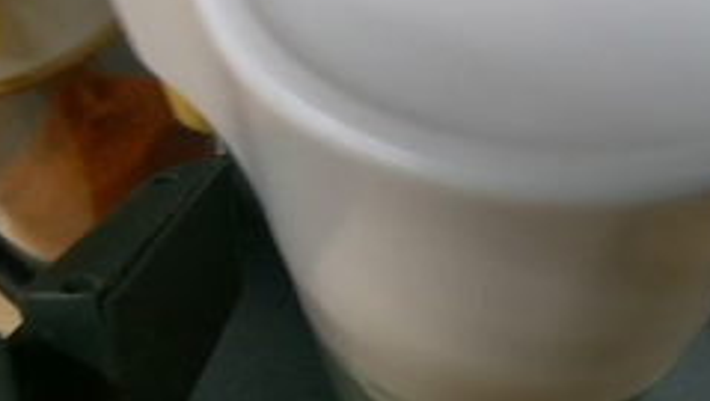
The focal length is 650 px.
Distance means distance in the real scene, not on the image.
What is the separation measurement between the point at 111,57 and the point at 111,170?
30 millimetres

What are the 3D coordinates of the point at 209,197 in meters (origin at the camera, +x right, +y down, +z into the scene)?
(-0.019, -0.001, 0.088)

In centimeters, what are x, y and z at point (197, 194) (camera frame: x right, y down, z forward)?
(-2.0, -0.1, 8.6)

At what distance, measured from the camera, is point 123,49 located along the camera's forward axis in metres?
0.126

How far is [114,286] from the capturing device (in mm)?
69

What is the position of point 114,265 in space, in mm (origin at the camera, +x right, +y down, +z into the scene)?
(-25, 7, 71)

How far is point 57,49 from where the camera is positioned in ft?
0.375

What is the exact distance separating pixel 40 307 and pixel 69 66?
0.216 feet

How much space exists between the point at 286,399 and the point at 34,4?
105mm

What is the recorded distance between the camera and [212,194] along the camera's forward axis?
90 millimetres

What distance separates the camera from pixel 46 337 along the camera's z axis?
0.222 feet

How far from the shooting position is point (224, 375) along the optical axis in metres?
0.170

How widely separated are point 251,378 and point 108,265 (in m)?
0.105

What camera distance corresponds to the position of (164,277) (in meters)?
0.077

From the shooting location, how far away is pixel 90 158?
0.140 meters

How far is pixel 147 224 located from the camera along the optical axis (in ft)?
0.258
